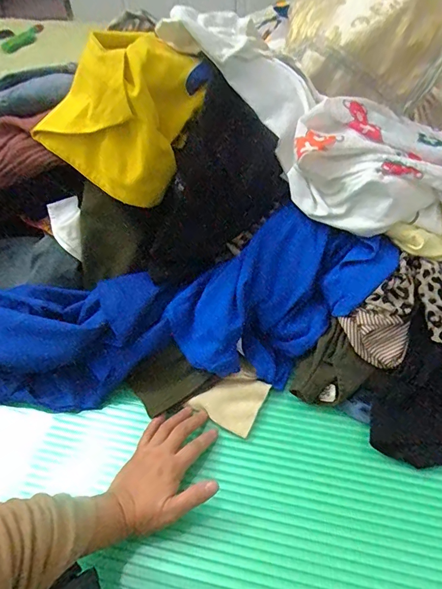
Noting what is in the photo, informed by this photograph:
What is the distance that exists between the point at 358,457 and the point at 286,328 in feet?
0.597

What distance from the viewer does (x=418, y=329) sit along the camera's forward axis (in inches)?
20.13

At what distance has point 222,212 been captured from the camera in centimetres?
53.6

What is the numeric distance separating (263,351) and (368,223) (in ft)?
0.713

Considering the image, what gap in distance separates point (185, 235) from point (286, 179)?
15.2 cm

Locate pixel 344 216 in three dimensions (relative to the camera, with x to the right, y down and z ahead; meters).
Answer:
(0.158, -0.099, 0.514)

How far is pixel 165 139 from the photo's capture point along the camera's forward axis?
491 millimetres

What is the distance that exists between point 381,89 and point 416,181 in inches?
13.17

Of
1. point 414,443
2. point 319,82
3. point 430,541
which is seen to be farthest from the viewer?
point 319,82

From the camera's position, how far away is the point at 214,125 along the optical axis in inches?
20.01

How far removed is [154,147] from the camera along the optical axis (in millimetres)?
488

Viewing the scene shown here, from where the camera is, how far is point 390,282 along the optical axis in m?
0.499

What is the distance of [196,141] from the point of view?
50.8 centimetres

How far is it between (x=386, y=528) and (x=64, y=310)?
47.4 cm

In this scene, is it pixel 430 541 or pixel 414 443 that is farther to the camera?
pixel 414 443

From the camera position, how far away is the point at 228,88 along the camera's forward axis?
50.6 centimetres

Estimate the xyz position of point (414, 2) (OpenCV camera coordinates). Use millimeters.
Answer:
(314, -476, 653)

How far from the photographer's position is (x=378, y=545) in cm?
44.2

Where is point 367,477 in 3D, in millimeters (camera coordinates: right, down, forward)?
(176, 219, 482)

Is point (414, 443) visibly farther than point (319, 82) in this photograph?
No

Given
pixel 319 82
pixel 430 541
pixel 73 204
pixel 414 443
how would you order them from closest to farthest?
pixel 430 541, pixel 414 443, pixel 73 204, pixel 319 82

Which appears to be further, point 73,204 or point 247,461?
point 73,204

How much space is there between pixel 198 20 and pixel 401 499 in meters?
0.634
